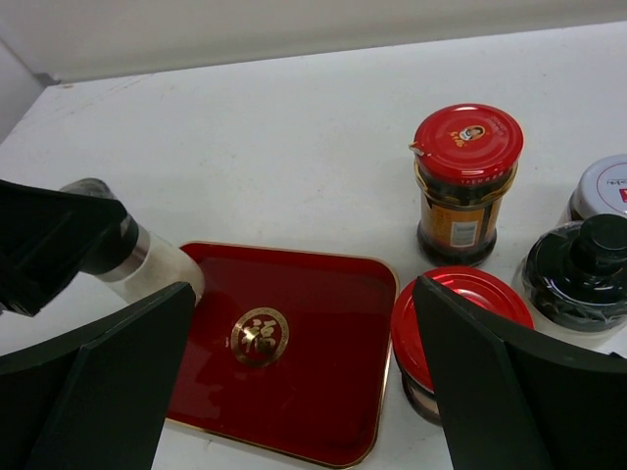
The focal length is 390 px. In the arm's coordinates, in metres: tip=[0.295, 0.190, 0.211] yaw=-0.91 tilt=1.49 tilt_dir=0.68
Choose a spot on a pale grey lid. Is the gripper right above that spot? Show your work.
Pale grey lid: at (602, 188)
Going straight down, the gripper lands at: (370, 397)
Error right in the image ≈ 0.172 m
Error up in the image ≈ 0.096 m
Image right, in the arm's axes = (cos(yaw), sin(yaw)) = (cos(-0.91), sin(-0.91)) = (0.614, -0.790)
Image up, in the arm's axes = (-sin(yaw), cos(yaw)) = (0.790, 0.614)
Move = error right × image right + error up × image up = 0.172 × (0.614, -0.790) + 0.096 × (0.790, 0.614) = (0.181, -0.077) m
Goal = tip + move = (0.295, 0.190) + (0.181, -0.077) = (0.476, 0.113) m
Distance to move = √(0.181² + (-0.077)²) = 0.197 m
Lined up (within 0.02 m)? 0.197 ≥ 0.02, so no
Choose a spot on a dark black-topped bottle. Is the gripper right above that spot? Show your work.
Dark black-topped bottle: at (571, 278)
Going straight down, the gripper lands at: (370, 397)
Error right in the image ≈ 0.126 m
Error up in the image ≈ 0.028 m
Image right, in the arm's axes = (cos(yaw), sin(yaw)) = (cos(-0.91), sin(-0.91)) = (0.614, -0.790)
Image up, in the arm's axes = (-sin(yaw), cos(yaw)) = (0.790, 0.614)
Move = error right × image right + error up × image up = 0.126 × (0.614, -0.790) + 0.028 × (0.790, 0.614) = (0.099, -0.082) m
Goal = tip + move = (0.295, 0.190) + (0.099, -0.082) = (0.394, 0.108) m
Distance to move = √(0.099² + (-0.082)²) = 0.129 m
Lined up (within 0.02 m)? 0.129 ≥ 0.02, so no
